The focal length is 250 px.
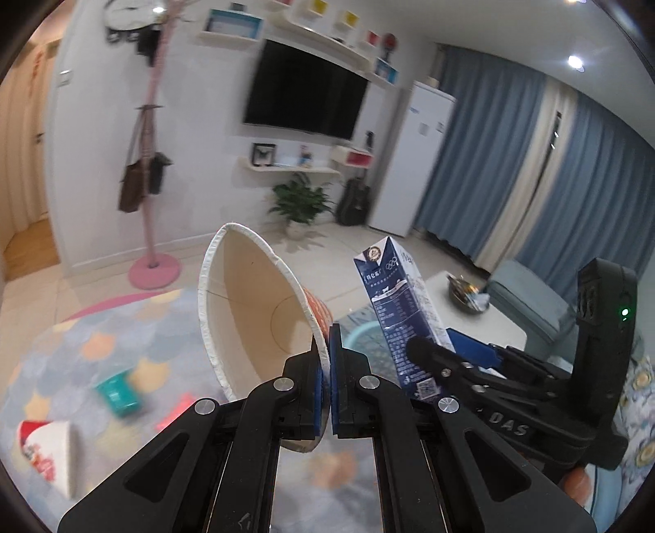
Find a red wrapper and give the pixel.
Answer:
[176, 414]

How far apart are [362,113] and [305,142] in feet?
2.295

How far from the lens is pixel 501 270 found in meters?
1.690

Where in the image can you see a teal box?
[119, 394]

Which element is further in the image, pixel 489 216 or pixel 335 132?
pixel 489 216

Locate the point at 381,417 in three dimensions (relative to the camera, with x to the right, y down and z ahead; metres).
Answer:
(0.015, 0.041, 0.062)

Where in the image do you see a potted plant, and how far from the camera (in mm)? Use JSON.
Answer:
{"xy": [299, 205], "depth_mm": 1893}

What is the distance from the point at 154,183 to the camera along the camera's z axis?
104.4 cm

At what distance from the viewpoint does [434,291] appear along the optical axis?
1204mm

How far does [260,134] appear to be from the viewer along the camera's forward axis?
1.560 metres

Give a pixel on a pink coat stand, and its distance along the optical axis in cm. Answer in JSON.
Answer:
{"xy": [147, 145], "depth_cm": 90.4}

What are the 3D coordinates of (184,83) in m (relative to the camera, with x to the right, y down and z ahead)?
(-0.848, -1.109, 0.986)

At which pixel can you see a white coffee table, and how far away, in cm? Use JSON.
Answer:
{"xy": [493, 329], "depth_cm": 105.5}

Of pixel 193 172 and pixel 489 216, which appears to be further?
pixel 489 216

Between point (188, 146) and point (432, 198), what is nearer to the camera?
point (188, 146)

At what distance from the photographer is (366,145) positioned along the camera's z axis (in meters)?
2.322

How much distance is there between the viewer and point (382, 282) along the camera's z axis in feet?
0.633

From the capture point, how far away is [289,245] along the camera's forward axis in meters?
2.028

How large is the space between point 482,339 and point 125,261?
2.157 m

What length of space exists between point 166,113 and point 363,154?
5.646 feet

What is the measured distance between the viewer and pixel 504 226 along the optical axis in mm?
2125

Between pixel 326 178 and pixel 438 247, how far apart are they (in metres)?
1.593
